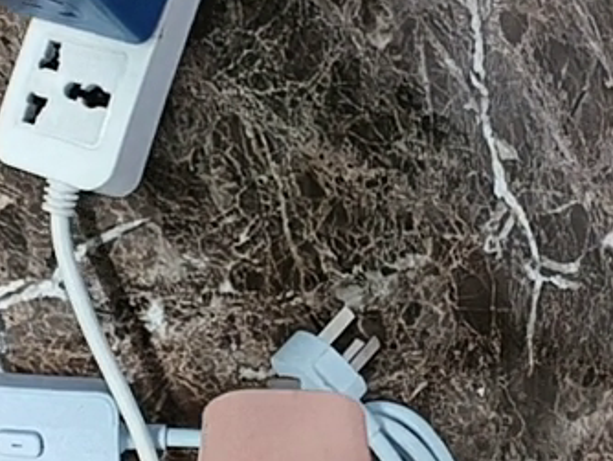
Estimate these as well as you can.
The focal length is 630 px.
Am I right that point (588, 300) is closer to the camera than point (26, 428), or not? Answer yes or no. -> no
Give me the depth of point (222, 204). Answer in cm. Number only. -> 24.9
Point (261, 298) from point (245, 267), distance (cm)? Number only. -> 1.4
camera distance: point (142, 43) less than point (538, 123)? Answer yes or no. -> yes
